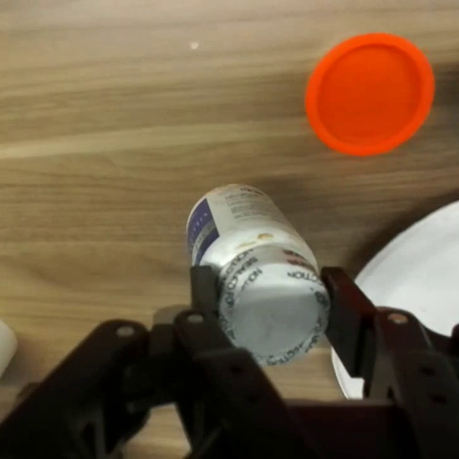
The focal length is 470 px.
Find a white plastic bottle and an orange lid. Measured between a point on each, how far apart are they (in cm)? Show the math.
White plastic bottle: pixel (245, 241), depth: about 16.1 cm
Orange lid: pixel (370, 88), depth: about 19.7 cm
Offset in the image plane: about 8.6 cm
Depth offset = 19.7 - 16.1 = 3.6 cm
Total distance = sqrt(offset in the image plane^2 + depth offset^2) = sqrt(8.6^2 + 3.6^2) = 9.3 cm
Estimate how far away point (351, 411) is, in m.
0.09
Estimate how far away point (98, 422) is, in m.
0.10
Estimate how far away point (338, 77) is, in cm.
19.7
